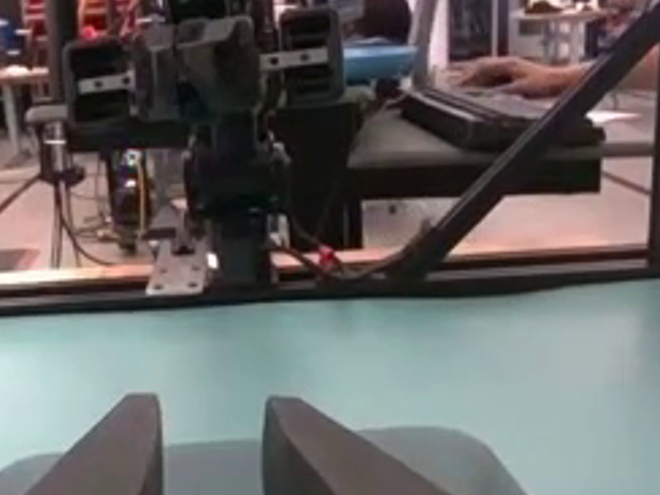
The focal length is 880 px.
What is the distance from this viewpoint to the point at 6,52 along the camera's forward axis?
4.458 meters

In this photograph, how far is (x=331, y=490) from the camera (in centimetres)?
7.9

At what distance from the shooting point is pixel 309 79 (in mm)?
602

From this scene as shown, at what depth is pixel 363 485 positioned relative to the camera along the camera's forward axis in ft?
0.267
